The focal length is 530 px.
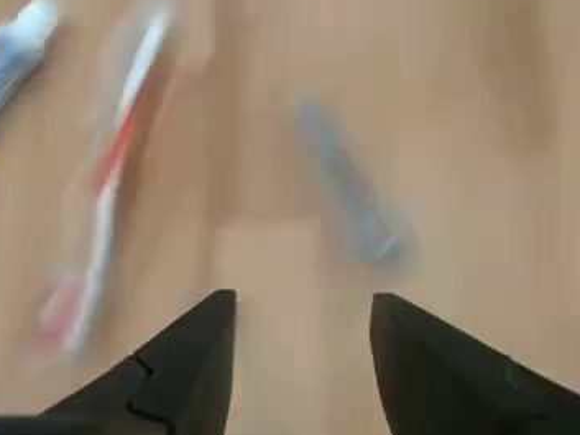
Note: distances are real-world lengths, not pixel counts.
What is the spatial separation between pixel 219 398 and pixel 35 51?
0.752ft

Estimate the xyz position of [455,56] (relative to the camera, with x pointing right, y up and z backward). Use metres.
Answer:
(0.068, 0.066, -0.223)

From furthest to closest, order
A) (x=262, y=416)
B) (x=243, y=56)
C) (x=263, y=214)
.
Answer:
1. (x=243, y=56)
2. (x=263, y=214)
3. (x=262, y=416)

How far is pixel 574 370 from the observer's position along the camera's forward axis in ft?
0.606

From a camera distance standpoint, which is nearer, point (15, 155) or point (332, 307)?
point (332, 307)

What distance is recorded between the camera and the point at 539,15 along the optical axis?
221 millimetres

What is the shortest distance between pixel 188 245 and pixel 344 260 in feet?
0.214

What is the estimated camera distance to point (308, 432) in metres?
0.194

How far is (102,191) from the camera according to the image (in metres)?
0.227

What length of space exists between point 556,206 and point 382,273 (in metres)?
0.068

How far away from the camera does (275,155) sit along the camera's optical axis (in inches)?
8.86

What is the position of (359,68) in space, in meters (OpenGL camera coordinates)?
(0.029, 0.064, -0.229)

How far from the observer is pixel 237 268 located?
215 millimetres

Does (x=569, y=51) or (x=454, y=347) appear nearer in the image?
(x=454, y=347)

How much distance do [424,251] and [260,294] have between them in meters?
0.065

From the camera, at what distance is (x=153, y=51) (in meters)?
0.240

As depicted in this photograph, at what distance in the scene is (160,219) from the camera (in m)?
0.227

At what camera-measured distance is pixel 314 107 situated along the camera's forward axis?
0.228 meters

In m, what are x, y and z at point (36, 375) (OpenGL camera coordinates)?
(-0.107, -0.067, -0.219)

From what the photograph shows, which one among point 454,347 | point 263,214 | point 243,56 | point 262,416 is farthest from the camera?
point 243,56

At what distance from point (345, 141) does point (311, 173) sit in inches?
0.76

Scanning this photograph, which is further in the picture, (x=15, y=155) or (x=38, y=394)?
(x=15, y=155)

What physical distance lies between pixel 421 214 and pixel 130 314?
0.124 metres
